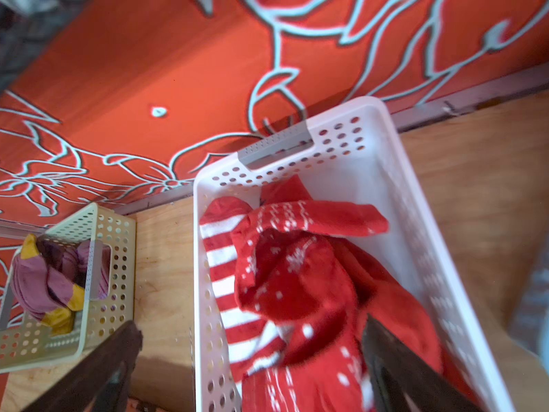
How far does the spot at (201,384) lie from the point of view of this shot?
approx. 0.199 m
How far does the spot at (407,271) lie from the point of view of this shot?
approx. 0.235 m
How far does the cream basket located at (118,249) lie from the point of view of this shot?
approx. 0.368 m
